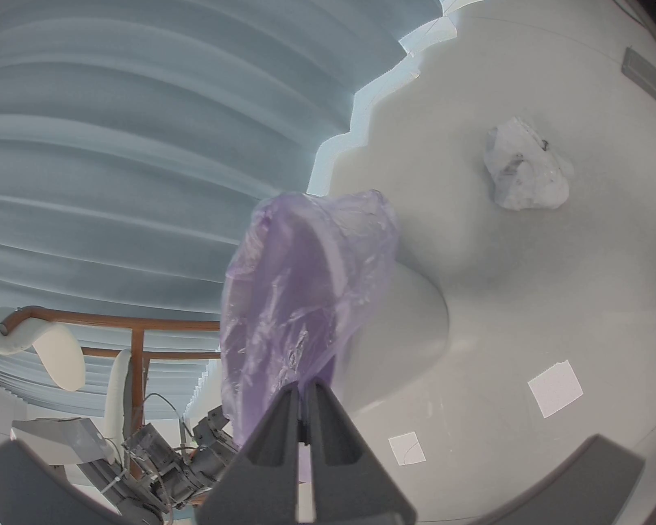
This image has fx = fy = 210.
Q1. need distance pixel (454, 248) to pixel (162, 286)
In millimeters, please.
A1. 832

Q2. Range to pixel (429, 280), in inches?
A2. 12.1

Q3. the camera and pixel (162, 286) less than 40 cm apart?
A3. nope

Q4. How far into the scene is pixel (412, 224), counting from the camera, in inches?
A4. 13.7

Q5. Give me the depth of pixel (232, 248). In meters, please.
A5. 0.642

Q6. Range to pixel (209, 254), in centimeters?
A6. 59.4

